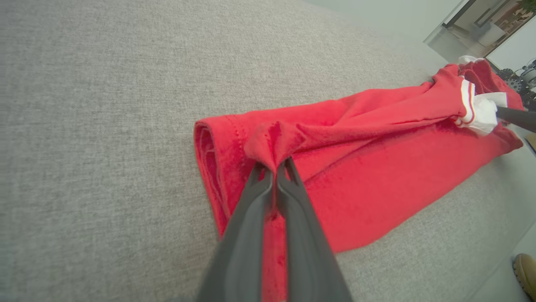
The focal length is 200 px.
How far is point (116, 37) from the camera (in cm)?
14.5
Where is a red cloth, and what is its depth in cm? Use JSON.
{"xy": [378, 147], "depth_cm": 18.5}
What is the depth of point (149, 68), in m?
0.14
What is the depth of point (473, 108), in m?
0.24
